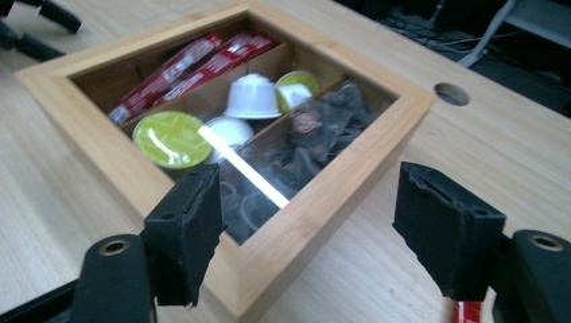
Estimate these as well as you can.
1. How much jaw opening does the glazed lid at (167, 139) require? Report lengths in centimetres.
About 4.1 centimetres, judging by the image.
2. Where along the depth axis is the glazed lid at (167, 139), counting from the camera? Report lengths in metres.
Depth: 0.204 metres.
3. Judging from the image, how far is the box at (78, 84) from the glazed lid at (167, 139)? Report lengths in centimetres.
Somewhere around 9.7 centimetres.
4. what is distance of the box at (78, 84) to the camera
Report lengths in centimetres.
23.0 centimetres from the camera.
